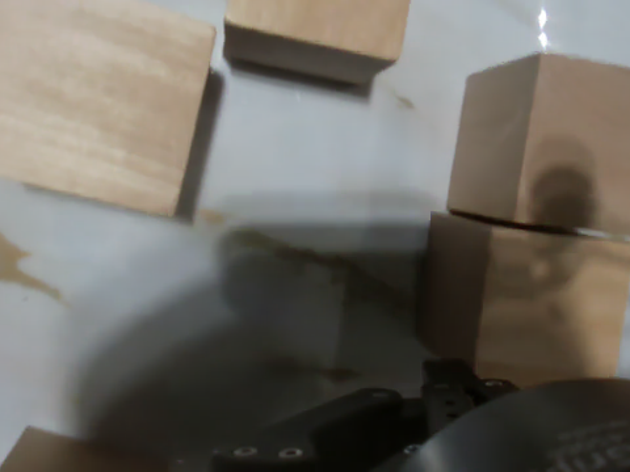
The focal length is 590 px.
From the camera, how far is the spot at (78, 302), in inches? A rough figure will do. 9 in
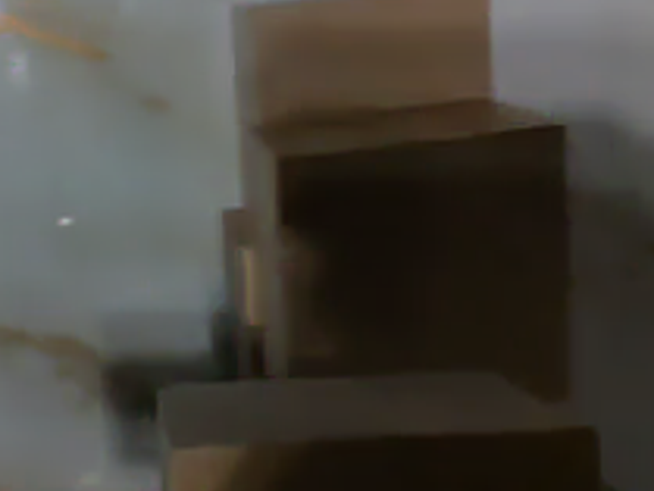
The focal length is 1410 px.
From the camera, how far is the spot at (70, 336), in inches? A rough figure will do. 16 in
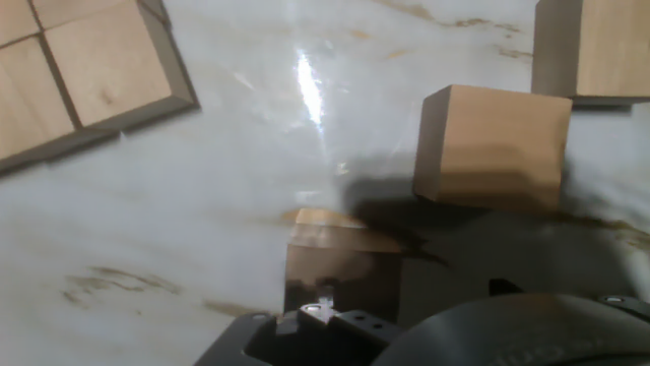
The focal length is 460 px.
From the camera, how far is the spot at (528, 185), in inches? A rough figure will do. 9 in
